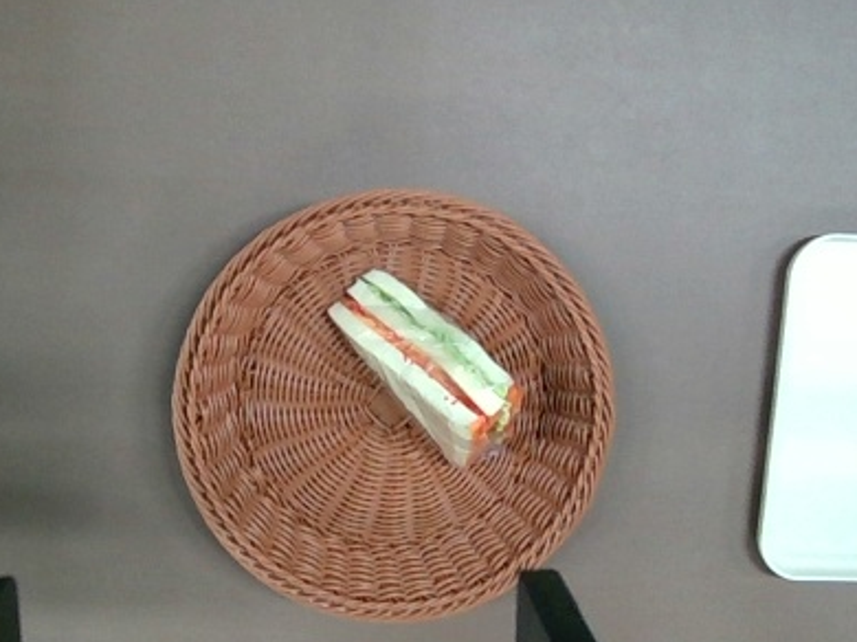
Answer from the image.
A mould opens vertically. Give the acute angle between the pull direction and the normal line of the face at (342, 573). around 57°
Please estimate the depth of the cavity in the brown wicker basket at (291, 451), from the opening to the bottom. around 4 cm
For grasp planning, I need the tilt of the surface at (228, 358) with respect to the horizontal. around 52°
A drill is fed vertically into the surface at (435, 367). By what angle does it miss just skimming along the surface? around 41°
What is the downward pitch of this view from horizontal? around 79°
